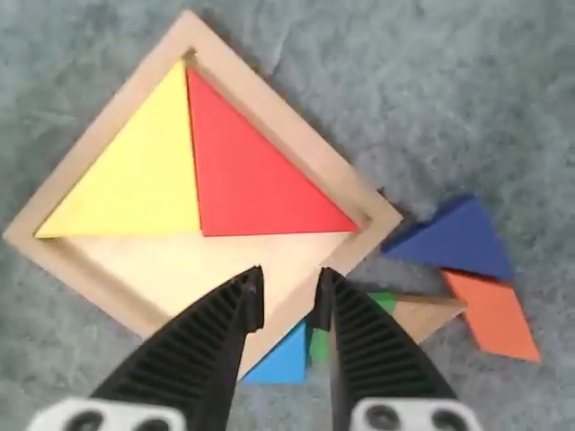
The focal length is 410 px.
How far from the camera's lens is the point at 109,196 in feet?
0.570

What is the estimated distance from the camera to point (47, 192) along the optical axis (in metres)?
0.174

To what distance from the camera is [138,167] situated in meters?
0.170

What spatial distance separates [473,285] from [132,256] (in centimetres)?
16.0

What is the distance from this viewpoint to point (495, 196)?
19.3cm

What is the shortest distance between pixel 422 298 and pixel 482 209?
5.1cm

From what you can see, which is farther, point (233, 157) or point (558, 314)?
point (558, 314)

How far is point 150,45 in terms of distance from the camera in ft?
0.544

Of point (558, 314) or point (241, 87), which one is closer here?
point (241, 87)

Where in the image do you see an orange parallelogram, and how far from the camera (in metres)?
(494, 314), 0.198 metres

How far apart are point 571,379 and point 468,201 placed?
5.24 inches

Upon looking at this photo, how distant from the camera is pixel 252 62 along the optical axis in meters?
0.170

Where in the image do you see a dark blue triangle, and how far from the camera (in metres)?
(454, 237), 0.187 metres

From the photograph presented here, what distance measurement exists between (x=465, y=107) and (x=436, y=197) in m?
0.042

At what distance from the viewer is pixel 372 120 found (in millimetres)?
179

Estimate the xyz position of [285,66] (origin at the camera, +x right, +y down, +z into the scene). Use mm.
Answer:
(1, -60, 171)

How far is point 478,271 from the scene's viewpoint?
194mm

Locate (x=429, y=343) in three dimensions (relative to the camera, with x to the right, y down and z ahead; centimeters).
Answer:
(7.6, 6.9, 21.5)

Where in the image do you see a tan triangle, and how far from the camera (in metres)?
[422,314], 0.199 metres
